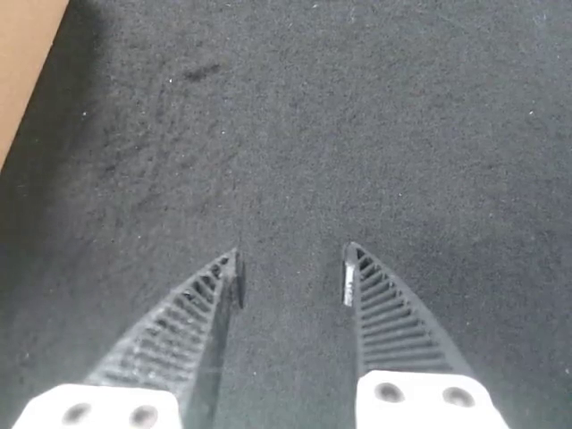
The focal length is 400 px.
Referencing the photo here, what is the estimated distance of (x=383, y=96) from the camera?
0.677ft

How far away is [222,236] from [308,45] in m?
0.112

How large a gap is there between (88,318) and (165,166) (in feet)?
0.262

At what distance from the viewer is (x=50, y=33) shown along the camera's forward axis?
21.6 centimetres

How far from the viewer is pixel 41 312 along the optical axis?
18.9cm

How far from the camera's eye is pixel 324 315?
0.591ft

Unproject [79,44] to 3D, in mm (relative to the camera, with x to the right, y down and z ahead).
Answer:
(-113, -93, 228)

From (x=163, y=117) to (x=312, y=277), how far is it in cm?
11.3

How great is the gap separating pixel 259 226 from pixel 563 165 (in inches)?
5.72

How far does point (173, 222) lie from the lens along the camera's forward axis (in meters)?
0.196

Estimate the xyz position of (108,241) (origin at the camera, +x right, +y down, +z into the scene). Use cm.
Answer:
(-8.3, 1.5, 19.6)

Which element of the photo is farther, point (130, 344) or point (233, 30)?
point (233, 30)

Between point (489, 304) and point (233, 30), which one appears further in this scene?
point (233, 30)

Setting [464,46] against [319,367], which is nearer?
[319,367]

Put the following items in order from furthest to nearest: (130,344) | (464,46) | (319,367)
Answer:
(464,46) > (319,367) > (130,344)

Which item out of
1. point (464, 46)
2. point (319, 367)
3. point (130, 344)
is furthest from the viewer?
point (464, 46)

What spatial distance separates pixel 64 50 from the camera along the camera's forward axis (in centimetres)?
22.7

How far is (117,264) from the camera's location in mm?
192

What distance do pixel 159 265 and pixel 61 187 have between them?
6.7 cm

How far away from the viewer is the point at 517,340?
0.566ft

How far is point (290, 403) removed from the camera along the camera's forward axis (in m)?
0.172

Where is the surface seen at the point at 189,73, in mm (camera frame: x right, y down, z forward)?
(-50, -73, 218)

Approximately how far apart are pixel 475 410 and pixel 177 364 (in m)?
0.059
